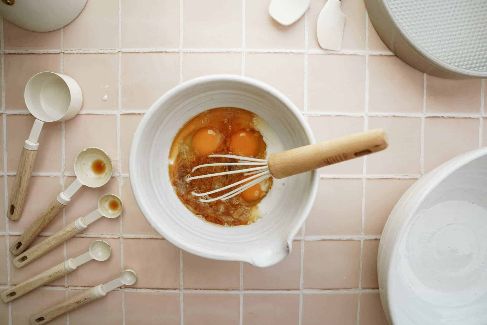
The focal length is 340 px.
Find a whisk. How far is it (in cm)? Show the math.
Location: (294, 160)
Edges: (187, 181), (386, 139)
Apparent size = √((386 - 187)² + (181 - 139)²) = 203 px
True size ≈ 21.8 cm
Distance from the camera = focal length · true size / apparent size = 340 · 21.8 / 203 = 36.5 cm
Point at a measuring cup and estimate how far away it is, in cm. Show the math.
Location: (43, 109)
Edges: (8, 217), (61, 74)
Apparent size = √((61 - 8)² + (217 - 74)²) = 153 px
True size ≈ 22.7 cm
Distance from the camera = focal length · true size / apparent size = 340 · 22.7 / 153 = 50.4 cm
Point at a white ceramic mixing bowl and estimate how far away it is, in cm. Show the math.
Location: (170, 207)
Edges: (172, 89), (274, 263)
Apparent size = √((274 - 172)² + (263 - 89)²) = 202 px
True size ≈ 27.4 cm
Distance from the camera = focal length · true size / apparent size = 340 · 27.4 / 202 = 46.1 cm
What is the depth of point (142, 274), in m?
0.524
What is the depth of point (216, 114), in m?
0.488
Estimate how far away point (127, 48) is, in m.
0.498
